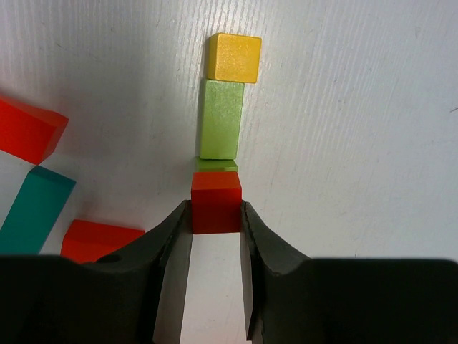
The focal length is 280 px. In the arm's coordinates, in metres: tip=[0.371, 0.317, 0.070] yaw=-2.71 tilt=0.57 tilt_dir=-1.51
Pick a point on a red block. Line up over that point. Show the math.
Red block: pixel (31, 129)
Where the gripper would land: (217, 207)
Offset right in the picture ≈ -0.093 m
Offset up in the picture ≈ 0.039 m
Picture right, in the arm's axes = (cos(yaw), sin(yaw)) = (cos(-2.71), sin(-2.71)) = (-0.908, -0.418)
Picture up, in the arm's axes = (-sin(yaw), cos(yaw)) = (0.418, -0.908)
Move = offset right * picture right + offset up * picture up = -0.093 * (-0.908, -0.418) + 0.039 * (0.418, -0.908) = (0.101, 0.003) m
Goal = tip + move = (0.371, 0.317) + (0.101, 0.003) = (0.472, 0.320) m
Distance to move = sqrt(0.101^2 + 0.003^2) = 0.101 m
Lined up before moving (within 0.02 m)? 0.101 >= 0.02, so no
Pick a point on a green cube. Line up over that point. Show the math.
Green cube: pixel (223, 102)
Where the gripper would land: (217, 207)
Offset right in the picture ≈ 0.012 m
Offset up in the picture ≈ 0.051 m
Picture right, in the arm's axes = (cos(yaw), sin(yaw)) = (cos(-2.71), sin(-2.71)) = (-0.908, -0.418)
Picture up, in the arm's axes = (-sin(yaw), cos(yaw)) = (0.418, -0.908)
Move = offset right * picture right + offset up * picture up = 0.012 * (-0.908, -0.418) + 0.051 * (0.418, -0.908) = (0.010, -0.051) m
Goal = tip + move = (0.371, 0.317) + (0.010, -0.051) = (0.381, 0.266) m
Distance to move = sqrt(0.010^2 + (-0.051)^2) = 0.052 m
Lined up before moving (within 0.02 m)? 0.052 >= 0.02, so no
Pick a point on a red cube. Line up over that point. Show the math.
Red cube: pixel (88, 241)
Where the gripper would land: (217, 207)
Offset right in the picture ≈ -0.077 m
Offset up in the picture ≈ -0.036 m
Picture right, in the arm's axes = (cos(yaw), sin(yaw)) = (cos(-2.71), sin(-2.71)) = (-0.908, -0.418)
Picture up, in the arm's axes = (-sin(yaw), cos(yaw)) = (0.418, -0.908)
Move = offset right * picture right + offset up * picture up = -0.077 * (-0.908, -0.418) + (-0.036) * (0.418, -0.908) = (0.055, 0.065) m
Goal = tip + move = (0.371, 0.317) + (0.055, 0.065) = (0.426, 0.382) m
Distance to move = sqrt(0.055^2 + 0.065^2) = 0.085 m
Lined up before moving (within 0.02 m)? 0.085 >= 0.02, so no
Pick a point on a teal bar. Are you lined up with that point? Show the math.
Teal bar: pixel (45, 191)
Where the gripper would land: (217, 207)
Offset right in the picture ≈ -0.099 m
Offset up in the picture ≈ -0.003 m
Picture right, in the arm's axes = (cos(yaw), sin(yaw)) = (cos(-2.71), sin(-2.71)) = (-0.908, -0.418)
Picture up, in the arm's axes = (-sin(yaw), cos(yaw)) = (0.418, -0.908)
Move = offset right * picture right + offset up * picture up = -0.099 * (-0.908, -0.418) + (-0.003) * (0.418, -0.908) = (0.089, 0.044) m
Goal = tip + move = (0.371, 0.317) + (0.089, 0.044) = (0.460, 0.361) m
Distance to move = sqrt(0.089^2 + 0.044^2) = 0.099 m
Lined up (within 0.02 m)? 0.099 >= 0.02, so no
